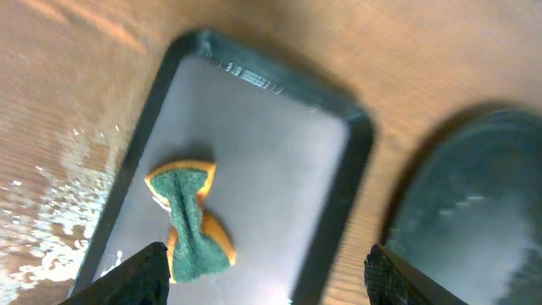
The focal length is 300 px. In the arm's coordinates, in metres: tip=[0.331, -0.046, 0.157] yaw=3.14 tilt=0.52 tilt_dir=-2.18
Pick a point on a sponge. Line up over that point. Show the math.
Sponge: pixel (202, 254)
Spot straight below the gripper: (207, 187)
Gap right in the picture: about -0.004 m
Gap up in the picture: about -0.052 m
Picture right, in the arm's axes = (cos(yaw), sin(yaw)) = (cos(3.14), sin(3.14)) = (-1.000, 0.002)
Picture up, in the arm's axes = (-sin(yaw), cos(yaw)) = (-0.002, -1.000)
Move = gap right * picture right + gap up * picture up = -0.004 * (-1.000, 0.002) + (-0.052) * (-0.002, -1.000) = (0.004, 0.052) m
New position = tip + move = (0.331, -0.046) + (0.004, 0.052) = (0.335, 0.006) m
Length of the move = sqrt(0.004^2 + 0.052^2) = 0.052 m
Already lined up (within 0.02 m)? 0.052 >= 0.02, so no
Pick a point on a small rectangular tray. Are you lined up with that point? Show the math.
Small rectangular tray: pixel (237, 113)
Spot straight below the gripper: (207, 187)
Gap right in the picture: about 0.029 m
Gap up in the picture: about 0.060 m
Picture right, in the arm's axes = (cos(yaw), sin(yaw)) = (cos(3.14), sin(3.14)) = (-1.000, 0.002)
Picture up, in the arm's axes = (-sin(yaw), cos(yaw)) = (-0.002, -1.000)
Move = gap right * picture right + gap up * picture up = 0.029 * (-1.000, 0.002) + 0.060 * (-0.002, -1.000) = (-0.029, -0.060) m
New position = tip + move = (0.331, -0.046) + (-0.029, -0.060) = (0.302, -0.106) m
Length of the move = sqrt((-0.029)^2 + (-0.060)^2) = 0.067 m
Lined up (within 0.02 m)? 0.067 >= 0.02, so no
